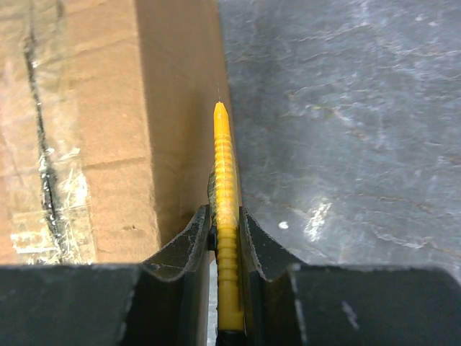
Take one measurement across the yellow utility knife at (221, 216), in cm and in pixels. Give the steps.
Real size: about 1.1 cm
Edges: (212, 217), (238, 216)
Apparent size = sqrt((238 - 212)^2 + (217 - 216)^2) = 26 px
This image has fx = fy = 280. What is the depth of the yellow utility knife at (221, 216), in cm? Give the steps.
Distance from the camera = focal length * real size / apparent size = 280 * 1.1 / 26 = 11.8 cm
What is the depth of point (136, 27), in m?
0.11
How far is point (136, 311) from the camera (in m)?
0.04
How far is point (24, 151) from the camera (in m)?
0.13
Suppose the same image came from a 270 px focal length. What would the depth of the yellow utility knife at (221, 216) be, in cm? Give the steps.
Distance from the camera = focal length * real size / apparent size = 270 * 1.1 / 26 = 11.4 cm
